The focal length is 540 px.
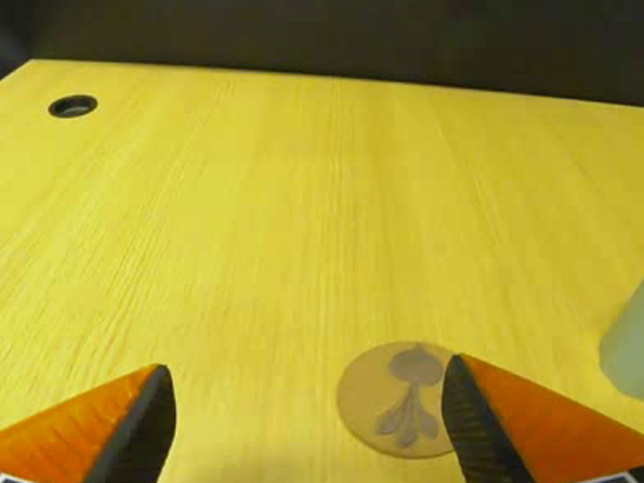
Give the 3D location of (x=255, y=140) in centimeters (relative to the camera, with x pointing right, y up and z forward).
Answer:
(-6.2, 10.6, 47.7)

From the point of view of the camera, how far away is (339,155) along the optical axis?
1.535ft

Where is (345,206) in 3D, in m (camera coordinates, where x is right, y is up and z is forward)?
(0.019, 0.031, 0.410)

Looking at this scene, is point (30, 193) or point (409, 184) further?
point (409, 184)

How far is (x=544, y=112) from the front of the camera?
0.58 meters

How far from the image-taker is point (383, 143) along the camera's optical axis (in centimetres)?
49.1

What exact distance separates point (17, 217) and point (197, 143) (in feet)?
0.60

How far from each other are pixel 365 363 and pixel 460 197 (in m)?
0.20

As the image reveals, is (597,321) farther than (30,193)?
No

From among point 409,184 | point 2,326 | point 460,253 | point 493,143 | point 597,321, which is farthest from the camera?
point 493,143

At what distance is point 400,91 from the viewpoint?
589 millimetres

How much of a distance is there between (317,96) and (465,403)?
0.49 metres

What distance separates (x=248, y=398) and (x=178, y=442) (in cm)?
4.7

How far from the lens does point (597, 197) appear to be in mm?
442

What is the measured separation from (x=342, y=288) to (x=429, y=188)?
0.496 feet

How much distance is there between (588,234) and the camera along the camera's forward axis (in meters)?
0.40

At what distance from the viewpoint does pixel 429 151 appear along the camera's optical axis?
486 mm

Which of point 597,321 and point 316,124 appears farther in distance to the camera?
point 316,124

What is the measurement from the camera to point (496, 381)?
0.14 m

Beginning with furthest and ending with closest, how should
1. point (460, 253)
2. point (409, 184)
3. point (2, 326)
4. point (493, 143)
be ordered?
point (493, 143) → point (409, 184) → point (460, 253) → point (2, 326)

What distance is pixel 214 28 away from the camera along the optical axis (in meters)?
0.55

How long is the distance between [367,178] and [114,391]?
34.4 cm

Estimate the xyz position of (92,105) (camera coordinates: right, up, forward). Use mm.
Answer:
(-244, 155, 502)
